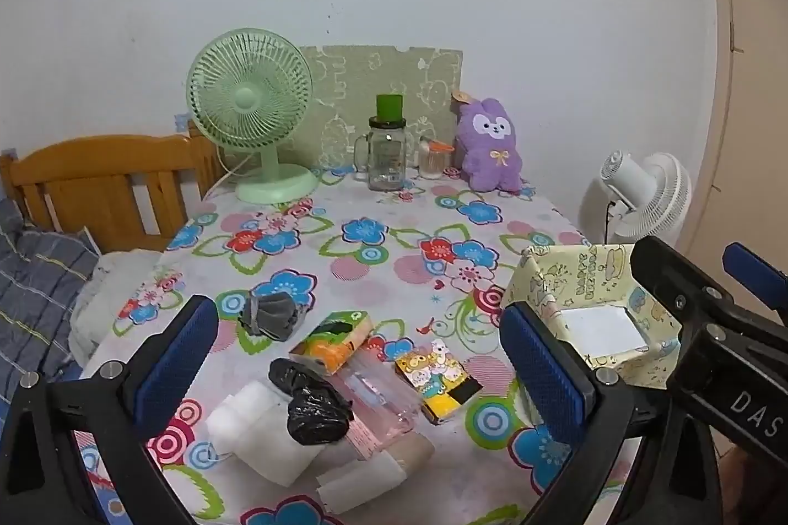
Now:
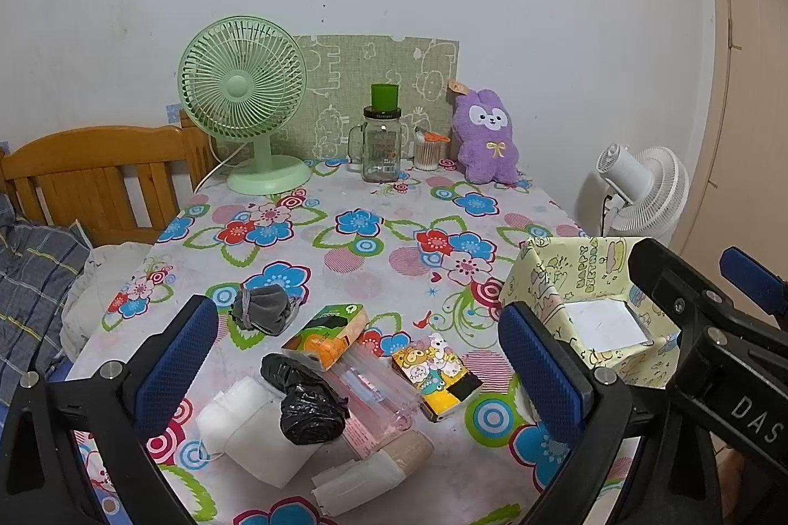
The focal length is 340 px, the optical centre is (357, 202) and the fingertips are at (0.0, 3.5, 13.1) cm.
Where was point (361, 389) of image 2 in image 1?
[365, 393]
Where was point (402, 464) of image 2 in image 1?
[404, 464]
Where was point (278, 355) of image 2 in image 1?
[285, 359]
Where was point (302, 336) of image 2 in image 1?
[309, 342]
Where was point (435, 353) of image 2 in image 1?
[437, 359]
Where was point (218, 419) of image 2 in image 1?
[227, 421]
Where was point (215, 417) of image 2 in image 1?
[224, 419]
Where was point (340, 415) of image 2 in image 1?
[344, 417]
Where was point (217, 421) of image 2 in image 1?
[226, 423]
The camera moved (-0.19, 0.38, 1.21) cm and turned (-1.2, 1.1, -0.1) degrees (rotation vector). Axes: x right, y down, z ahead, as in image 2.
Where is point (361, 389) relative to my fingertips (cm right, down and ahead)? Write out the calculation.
Match in image 1: (365, 393)
Lens distortion: too large to triangulate
Depth ~ 24.1 cm
Right of the camera ~ 0.3 cm
Down from the camera ~ 14.9 cm
From the fingertips = (right, down, depth) - fingertips = (0.3, 14.9, 24.1) - (0.0, 3.5, 13.1) = (0.3, 11.4, 11.0) cm
Between the fingers? no
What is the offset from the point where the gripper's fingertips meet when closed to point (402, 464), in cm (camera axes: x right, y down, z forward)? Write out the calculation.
Match in image 1: (404, 464)
Lens distortion: too large to triangulate
Depth ~ 18.3 cm
Right of the camera ~ 3.1 cm
Down from the camera ~ 18.2 cm
From the fingertips = (right, down, depth) - fingertips = (3.1, 18.2, 18.3) - (0.0, 3.5, 13.1) = (3.1, 14.7, 5.2) cm
Between the fingers? no
